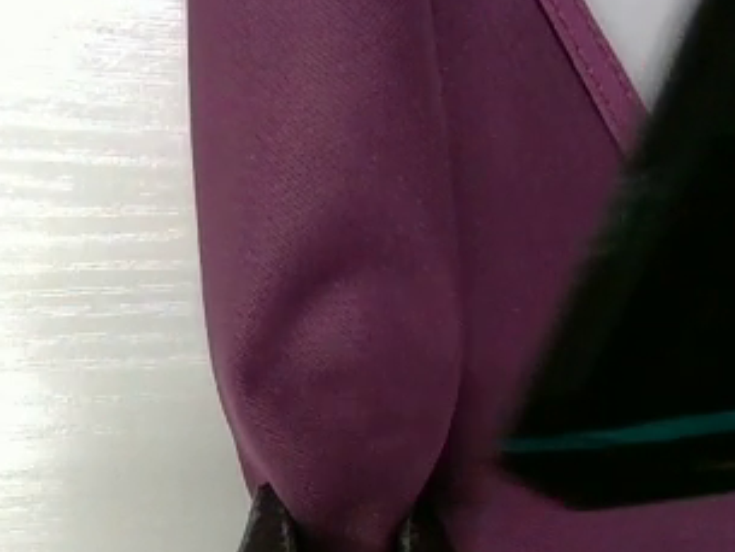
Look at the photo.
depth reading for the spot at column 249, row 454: 0.13 metres
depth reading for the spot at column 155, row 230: 0.15 metres
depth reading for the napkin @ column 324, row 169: 0.13 metres
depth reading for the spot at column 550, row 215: 0.16 metres
